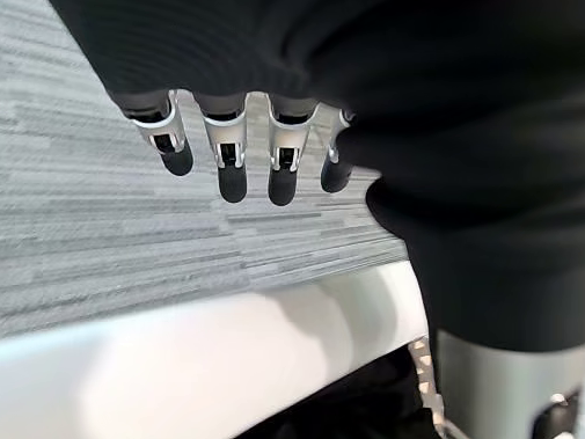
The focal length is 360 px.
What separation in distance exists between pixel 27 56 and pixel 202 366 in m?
0.755

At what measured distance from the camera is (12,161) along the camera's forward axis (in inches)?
21.31

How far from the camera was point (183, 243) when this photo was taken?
2.265 ft

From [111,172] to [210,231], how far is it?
0.215 meters

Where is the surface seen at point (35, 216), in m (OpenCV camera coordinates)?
(-0.388, -0.005, 0.529)

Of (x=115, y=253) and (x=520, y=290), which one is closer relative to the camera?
(x=520, y=290)

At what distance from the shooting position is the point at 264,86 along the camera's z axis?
0.260 ft

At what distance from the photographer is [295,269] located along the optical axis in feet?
2.888

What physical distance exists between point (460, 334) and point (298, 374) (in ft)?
0.293

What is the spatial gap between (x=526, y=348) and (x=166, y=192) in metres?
0.712

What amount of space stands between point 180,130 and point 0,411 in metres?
0.107

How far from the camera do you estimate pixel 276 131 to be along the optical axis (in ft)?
0.480

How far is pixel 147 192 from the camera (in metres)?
0.684

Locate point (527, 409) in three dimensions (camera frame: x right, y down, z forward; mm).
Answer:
(48, 39, 73)

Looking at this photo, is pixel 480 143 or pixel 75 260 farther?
pixel 75 260

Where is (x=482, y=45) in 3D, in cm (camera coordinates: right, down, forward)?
(2.1, -1.9, 4.3)

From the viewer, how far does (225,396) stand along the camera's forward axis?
0.402 ft

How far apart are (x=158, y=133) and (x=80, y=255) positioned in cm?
51.2

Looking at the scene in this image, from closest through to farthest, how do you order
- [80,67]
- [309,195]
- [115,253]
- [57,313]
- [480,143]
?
1. [480,143]
2. [57,313]
3. [115,253]
4. [80,67]
5. [309,195]

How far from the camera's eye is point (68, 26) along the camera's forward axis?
0.219ft

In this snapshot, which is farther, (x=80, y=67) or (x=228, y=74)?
(x=80, y=67)

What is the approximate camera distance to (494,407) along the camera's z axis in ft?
0.249

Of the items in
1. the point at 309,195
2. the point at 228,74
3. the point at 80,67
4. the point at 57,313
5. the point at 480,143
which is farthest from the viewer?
the point at 309,195
